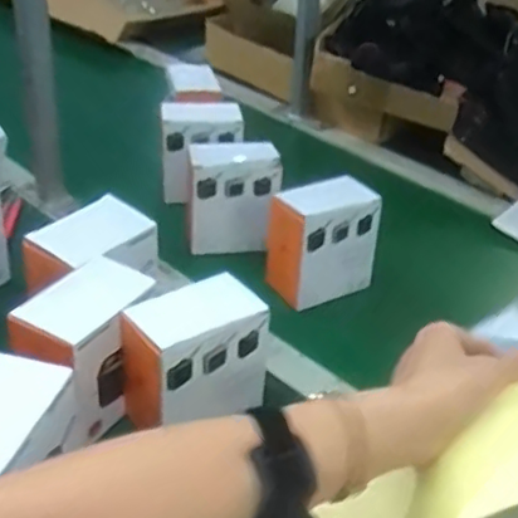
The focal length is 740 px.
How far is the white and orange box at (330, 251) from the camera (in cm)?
79.0
